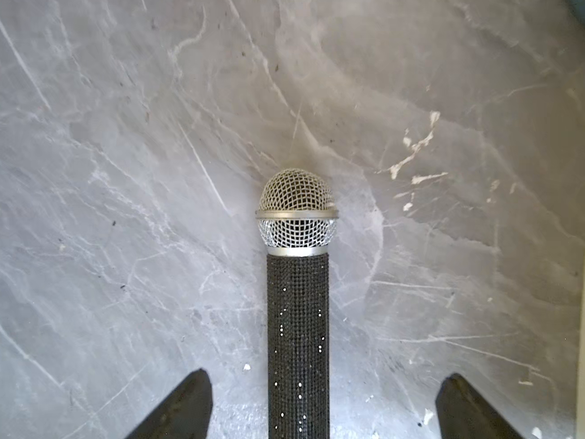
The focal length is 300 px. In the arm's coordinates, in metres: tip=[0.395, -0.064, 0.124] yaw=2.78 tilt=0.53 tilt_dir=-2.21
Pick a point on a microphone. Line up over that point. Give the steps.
Microphone: pixel (297, 214)
Going straight down, the gripper lands at: (298, 319)
Error right in the image ≈ -0.001 m
Error up in the image ≈ 0.057 m
Image right, in the arm's axes = (cos(yaw), sin(yaw)) = (cos(2.78), sin(2.78)) = (-0.935, 0.354)
Image up, in the arm's axes = (-sin(yaw), cos(yaw)) = (-0.354, -0.935)
Move = error right × image right + error up × image up = -0.001 × (-0.935, 0.354) + 0.057 × (-0.354, -0.935) = (-0.019, -0.054) m
Target = tip + move = (0.395, -0.064) + (-0.019, -0.054) = (0.376, -0.118) m
Length of the move = √((-0.019)² + (-0.054)²) = 0.057 m
Lined up to begin with (within 0.02 m)? 0.057 ≥ 0.02, so no
